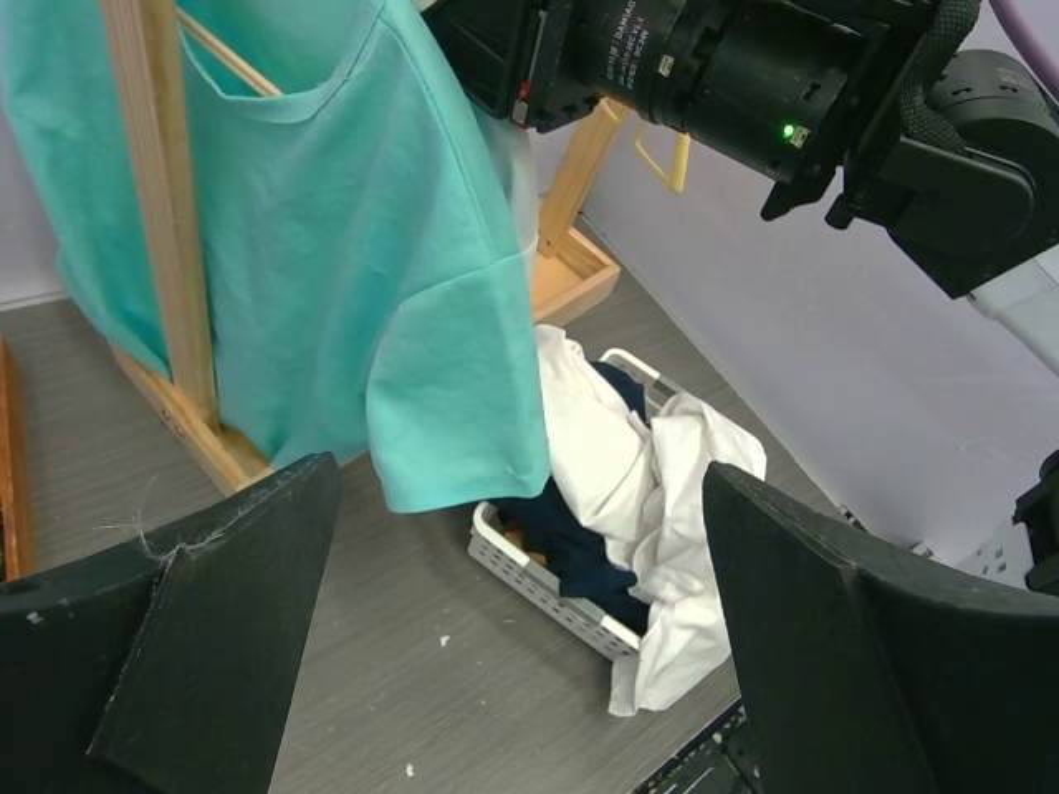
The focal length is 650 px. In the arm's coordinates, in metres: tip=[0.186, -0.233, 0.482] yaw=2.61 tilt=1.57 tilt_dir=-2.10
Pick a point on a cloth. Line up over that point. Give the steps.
Cloth: at (373, 318)
Going straight down, the gripper lands at: (362, 791)
Error right in the image ≈ -0.050 m
Error up in the image ≈ 0.194 m
Image right, in the arm's axes = (cos(yaw), sin(yaw)) = (cos(2.61), sin(2.61)) = (-0.862, 0.507)
Image up, in the arm's axes = (-sin(yaw), cos(yaw)) = (-0.507, -0.862)
Move = error right × image right + error up × image up = -0.050 × (-0.862, 0.507) + 0.194 × (-0.507, -0.862) = (-0.055, -0.193) m
Target = tip + move = (0.186, -0.233) + (-0.055, -0.193) = (0.131, -0.426) m
Distance to move = √((-0.055)² + (-0.193)²) = 0.201 m
Lined up before moving (within 0.02 m)? 0.201 ≥ 0.02, so no
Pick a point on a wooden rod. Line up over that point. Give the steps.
Wooden rod: at (141, 25)
Going straight down, the gripper lands at: (362, 791)
Error right in the image ≈ -0.178 m
Error up in the image ≈ 0.246 m
Image right, in the arm's axes = (cos(yaw), sin(yaw)) = (cos(2.61), sin(2.61)) = (-0.862, 0.507)
Image up, in the arm's axes = (-sin(yaw), cos(yaw)) = (-0.507, -0.862)
Move = error right × image right + error up × image up = -0.178 × (-0.862, 0.507) + 0.246 × (-0.507, -0.862) = (0.029, -0.302) m
Target = tip + move = (0.186, -0.233) + (0.029, -0.302) = (0.215, -0.535) m
Distance to move = √(0.029² + (-0.302)²) = 0.303 m
Lined up before moving (within 0.02 m)? 0.303 ≥ 0.02, so no
